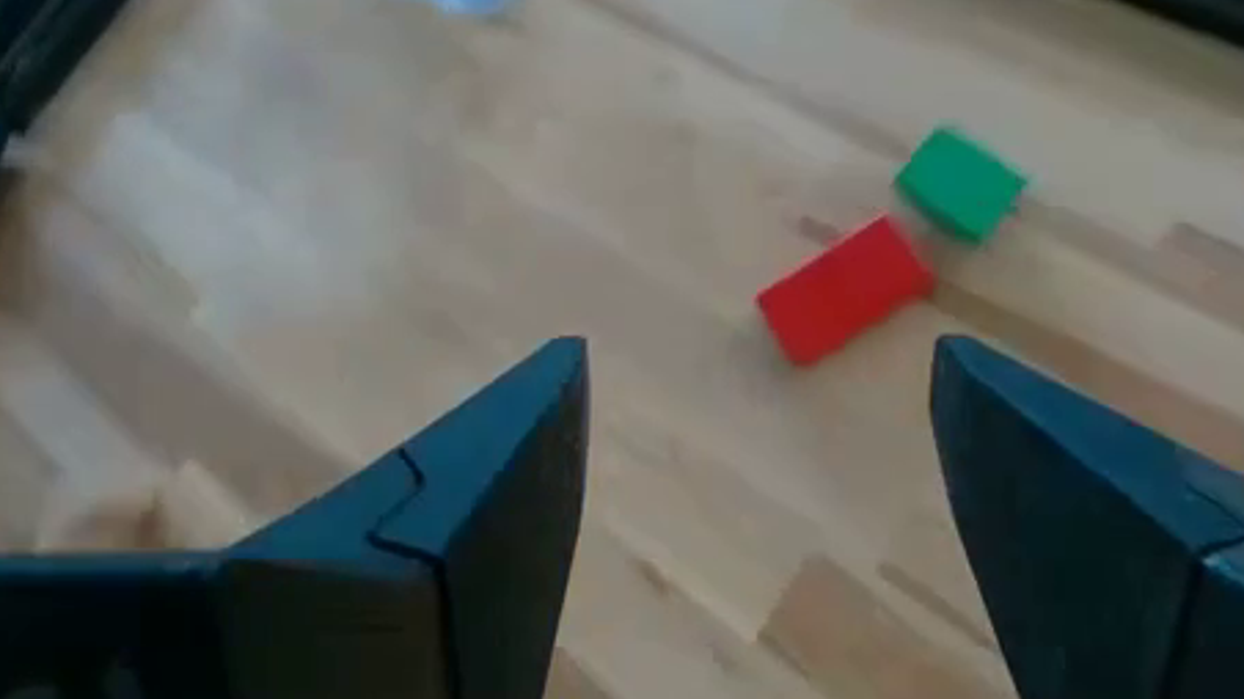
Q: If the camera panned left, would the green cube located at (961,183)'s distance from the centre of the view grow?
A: Yes.
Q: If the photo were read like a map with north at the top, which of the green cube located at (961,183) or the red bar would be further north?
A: The green cube.
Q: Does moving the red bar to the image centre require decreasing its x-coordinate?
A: Yes.
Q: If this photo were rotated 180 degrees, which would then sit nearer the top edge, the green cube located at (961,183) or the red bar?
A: The red bar.
